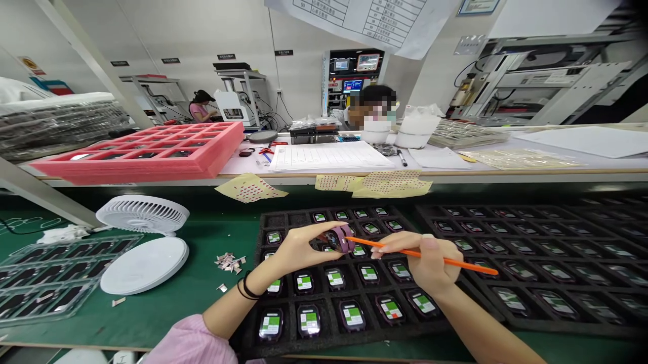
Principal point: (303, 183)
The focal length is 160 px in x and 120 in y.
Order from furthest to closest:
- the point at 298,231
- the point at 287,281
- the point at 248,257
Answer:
1. the point at 248,257
2. the point at 287,281
3. the point at 298,231

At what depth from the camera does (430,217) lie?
0.489 metres

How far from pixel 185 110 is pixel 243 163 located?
3567 mm

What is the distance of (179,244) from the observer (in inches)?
16.97

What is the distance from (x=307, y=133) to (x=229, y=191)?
354 mm

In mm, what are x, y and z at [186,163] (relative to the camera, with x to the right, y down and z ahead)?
(-228, -51, 314)

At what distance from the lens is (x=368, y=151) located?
1.530 feet

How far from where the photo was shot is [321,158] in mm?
434

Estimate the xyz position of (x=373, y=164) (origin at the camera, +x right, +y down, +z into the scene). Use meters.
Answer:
(0.169, -0.062, 0.391)

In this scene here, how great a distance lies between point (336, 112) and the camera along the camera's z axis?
1.068m

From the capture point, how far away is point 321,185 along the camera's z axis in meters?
0.405

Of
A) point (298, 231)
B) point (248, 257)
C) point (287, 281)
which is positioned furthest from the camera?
point (248, 257)

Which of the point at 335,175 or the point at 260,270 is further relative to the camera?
the point at 335,175

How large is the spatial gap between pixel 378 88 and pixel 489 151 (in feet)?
2.169

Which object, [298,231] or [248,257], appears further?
[248,257]

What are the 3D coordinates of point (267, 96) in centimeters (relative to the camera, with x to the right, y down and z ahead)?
(-62.7, -198.3, 279.0)

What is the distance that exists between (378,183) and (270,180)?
0.269m

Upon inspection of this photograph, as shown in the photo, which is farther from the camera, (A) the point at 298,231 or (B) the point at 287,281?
(B) the point at 287,281

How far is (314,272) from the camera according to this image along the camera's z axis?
1.162 feet

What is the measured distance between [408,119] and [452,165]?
212 millimetres

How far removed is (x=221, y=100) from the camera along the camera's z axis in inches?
79.56

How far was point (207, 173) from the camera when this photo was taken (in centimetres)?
35.5

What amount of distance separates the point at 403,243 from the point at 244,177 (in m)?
0.351
